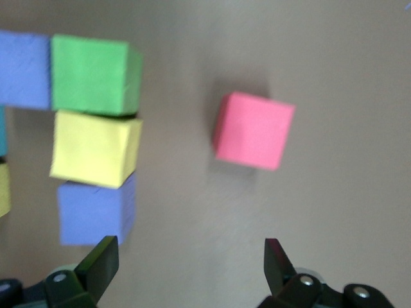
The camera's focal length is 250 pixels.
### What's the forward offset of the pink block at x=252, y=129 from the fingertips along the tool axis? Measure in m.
0.067 m

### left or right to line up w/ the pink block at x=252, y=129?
Right

